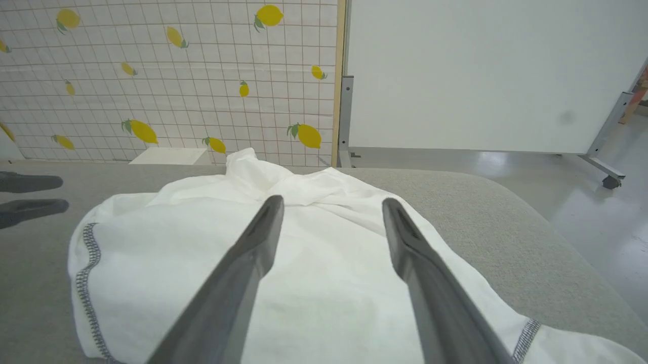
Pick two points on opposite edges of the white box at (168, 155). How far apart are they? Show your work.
Real size ≈ 24.4 cm
Edges: (139, 155), (209, 156)
Size in the image = √((209 − 139)² + (156 − 155)²) = 70 px
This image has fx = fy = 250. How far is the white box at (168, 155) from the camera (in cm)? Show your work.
Distance from the camera = focal length × real size ÷ size in the image = 250 × 24.4 ÷ 70 = 87.1 cm
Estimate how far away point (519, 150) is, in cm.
109.2
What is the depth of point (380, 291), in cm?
20.1
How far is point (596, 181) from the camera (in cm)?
103.7
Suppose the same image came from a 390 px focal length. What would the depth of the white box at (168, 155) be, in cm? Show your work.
Distance from the camera = focal length × real size ÷ size in the image = 390 × 24.4 ÷ 70 = 135.9 cm
